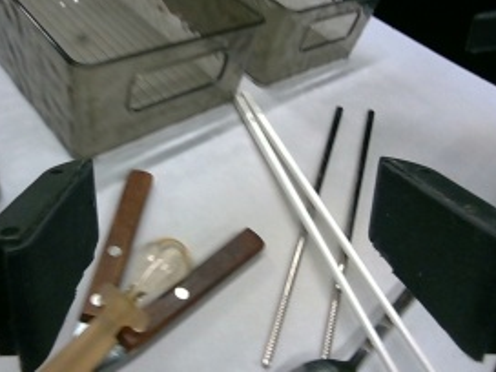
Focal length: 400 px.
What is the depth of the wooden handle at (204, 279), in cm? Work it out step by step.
Real size ≈ 9.5 cm
Endpoints: (121, 344), (258, 238)
Apparent size = √((258 − 121)² + (344 − 238)²) = 173 px
Distance = focal length × real size / apparent size = 400 × 9.5 / 173 = 22.0 cm
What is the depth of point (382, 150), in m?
0.336
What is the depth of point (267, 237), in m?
0.247
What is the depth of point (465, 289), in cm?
7.1
